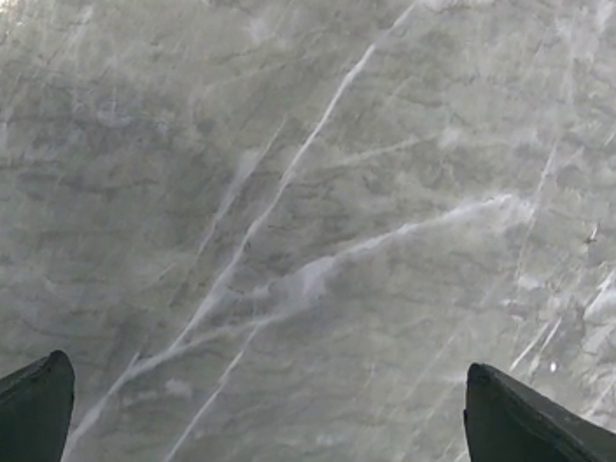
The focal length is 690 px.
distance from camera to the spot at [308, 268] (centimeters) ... 22.3
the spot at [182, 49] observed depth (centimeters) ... 19.3
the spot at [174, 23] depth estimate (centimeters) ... 19.0
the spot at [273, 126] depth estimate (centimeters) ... 20.8
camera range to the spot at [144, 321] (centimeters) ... 20.3
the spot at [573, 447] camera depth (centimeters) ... 9.4
